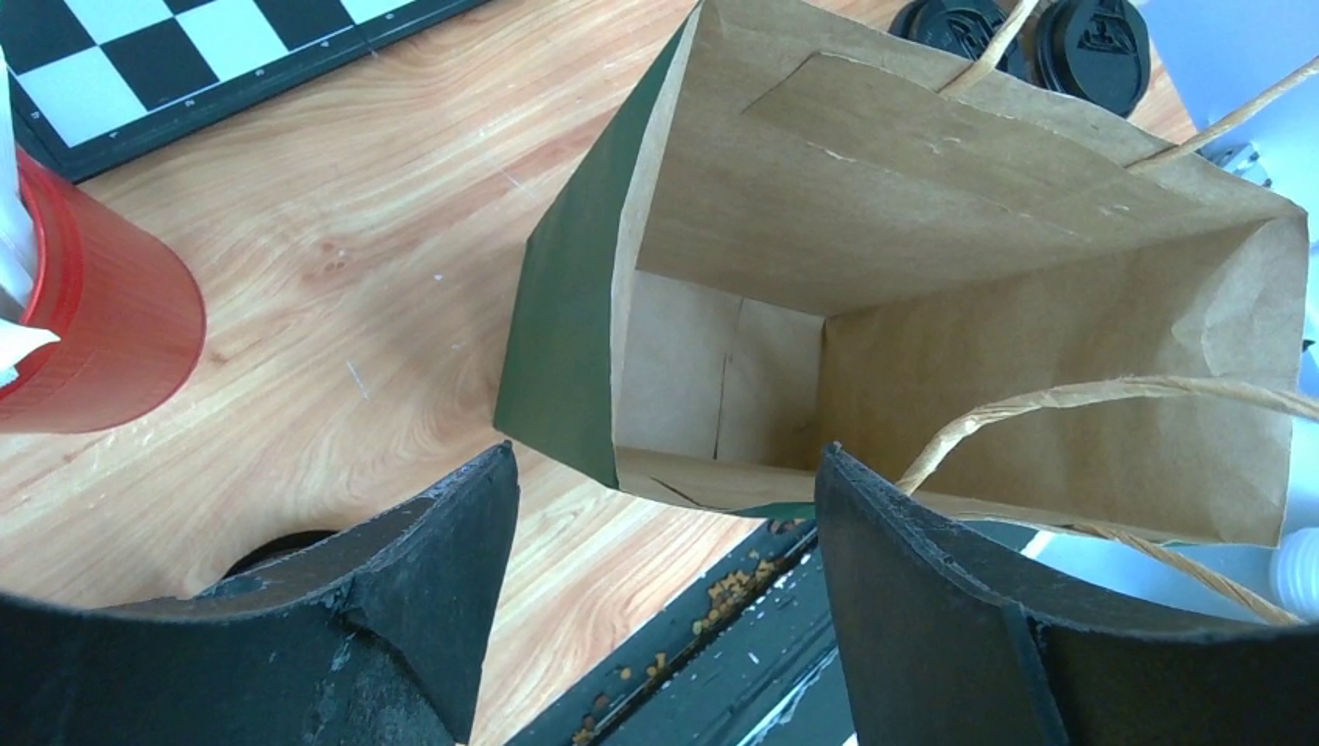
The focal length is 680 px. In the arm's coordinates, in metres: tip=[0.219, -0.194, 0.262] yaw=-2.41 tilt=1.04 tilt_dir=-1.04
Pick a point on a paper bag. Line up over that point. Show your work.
Paper bag: pixel (850, 252)
Where the gripper would land: (524, 455)
Error right in the picture ≈ 0.136 m
Error up in the picture ≈ 0.099 m
Picture right, in the arm's axes = (cos(yaw), sin(yaw)) = (cos(-2.41), sin(-2.41)) = (-0.744, -0.668)
Picture up, in the arm's axes = (-sin(yaw), cos(yaw)) = (0.668, -0.744)
Move = error right × picture right + error up × picture up = 0.136 × (-0.744, -0.668) + 0.099 × (0.668, -0.744) = (-0.035, -0.165) m
New position = tip + move = (0.219, -0.194) + (-0.035, -0.165) = (0.184, -0.359) m
Length of the move = √((-0.035)² + (-0.165)²) = 0.169 m
Lined up to begin with (within 0.02 m)? 0.169 ≥ 0.02, so no
